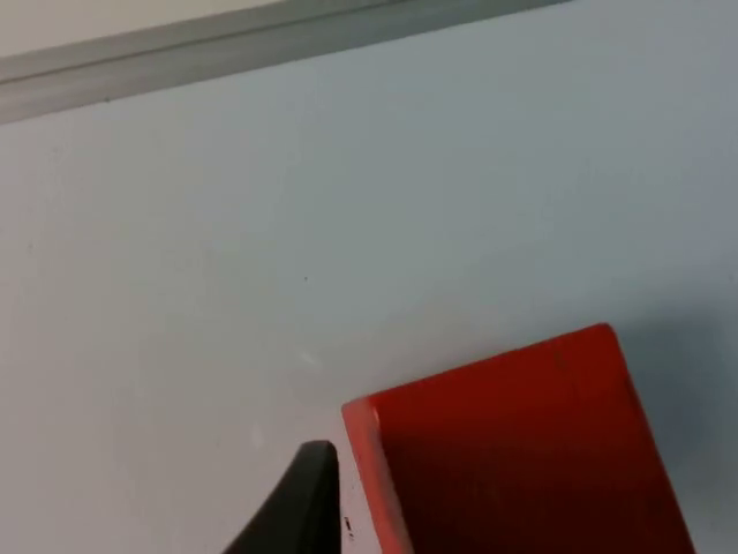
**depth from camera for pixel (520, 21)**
22 cm

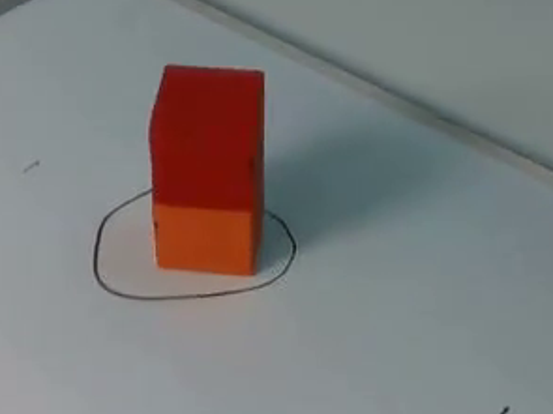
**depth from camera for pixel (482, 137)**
70 cm

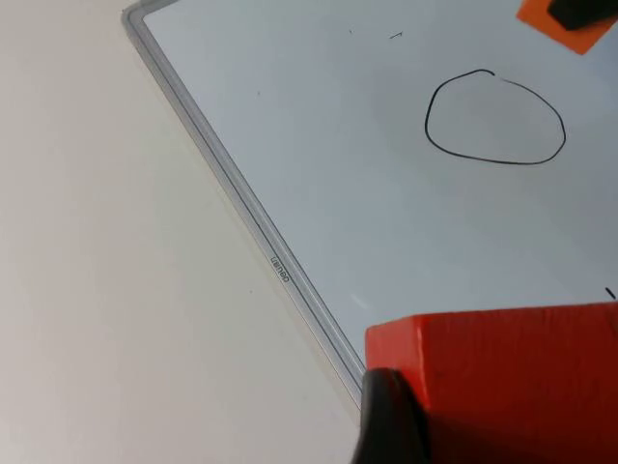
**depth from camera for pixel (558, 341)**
11 cm

